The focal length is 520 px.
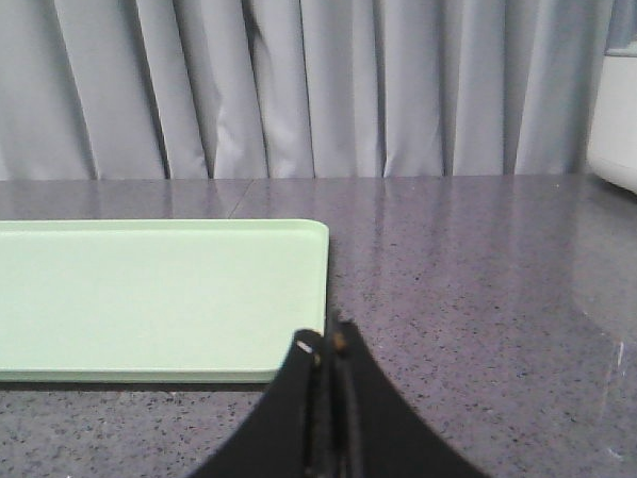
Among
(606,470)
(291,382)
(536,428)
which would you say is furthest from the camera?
(536,428)

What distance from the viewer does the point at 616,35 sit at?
655 mm

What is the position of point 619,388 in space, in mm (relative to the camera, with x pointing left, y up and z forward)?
(-162, -80, 289)

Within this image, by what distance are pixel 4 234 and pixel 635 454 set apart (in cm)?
56.0

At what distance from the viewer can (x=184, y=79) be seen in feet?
2.42

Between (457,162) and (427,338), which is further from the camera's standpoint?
(457,162)

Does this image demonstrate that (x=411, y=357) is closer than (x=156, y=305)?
Yes

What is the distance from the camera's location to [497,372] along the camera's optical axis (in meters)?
0.30

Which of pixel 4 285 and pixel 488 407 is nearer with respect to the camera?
pixel 488 407

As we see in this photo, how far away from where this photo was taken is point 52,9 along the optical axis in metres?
0.70

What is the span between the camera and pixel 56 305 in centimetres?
38.6

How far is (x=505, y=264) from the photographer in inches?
17.65

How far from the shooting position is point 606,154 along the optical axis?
24.40 inches

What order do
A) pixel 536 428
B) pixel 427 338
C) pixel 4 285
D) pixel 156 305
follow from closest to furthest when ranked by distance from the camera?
pixel 536 428
pixel 427 338
pixel 156 305
pixel 4 285

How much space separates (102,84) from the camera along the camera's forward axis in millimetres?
727

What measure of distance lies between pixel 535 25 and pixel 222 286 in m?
0.53

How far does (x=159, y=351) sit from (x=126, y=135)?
0.51 meters

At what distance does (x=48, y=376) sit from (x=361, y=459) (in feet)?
0.92

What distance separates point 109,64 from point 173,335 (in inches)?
20.35

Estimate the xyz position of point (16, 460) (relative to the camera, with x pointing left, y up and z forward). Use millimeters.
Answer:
(140, -103, 249)

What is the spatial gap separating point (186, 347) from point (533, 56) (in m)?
0.58

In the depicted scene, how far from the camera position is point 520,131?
0.73 meters

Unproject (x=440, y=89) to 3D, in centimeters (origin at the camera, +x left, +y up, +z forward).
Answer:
(-16.5, 20.1, 70.5)
